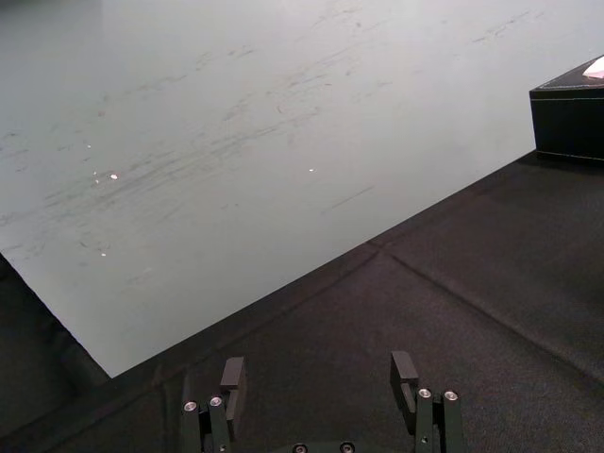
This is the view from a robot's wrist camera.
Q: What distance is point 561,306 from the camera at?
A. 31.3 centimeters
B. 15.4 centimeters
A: A
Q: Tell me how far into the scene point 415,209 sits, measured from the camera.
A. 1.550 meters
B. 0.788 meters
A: B
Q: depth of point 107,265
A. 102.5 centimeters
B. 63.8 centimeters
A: B
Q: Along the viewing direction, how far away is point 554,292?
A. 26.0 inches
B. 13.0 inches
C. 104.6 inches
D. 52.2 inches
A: B
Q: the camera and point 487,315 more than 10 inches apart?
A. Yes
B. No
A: A
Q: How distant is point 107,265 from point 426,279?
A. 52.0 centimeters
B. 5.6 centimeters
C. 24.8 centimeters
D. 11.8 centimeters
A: A
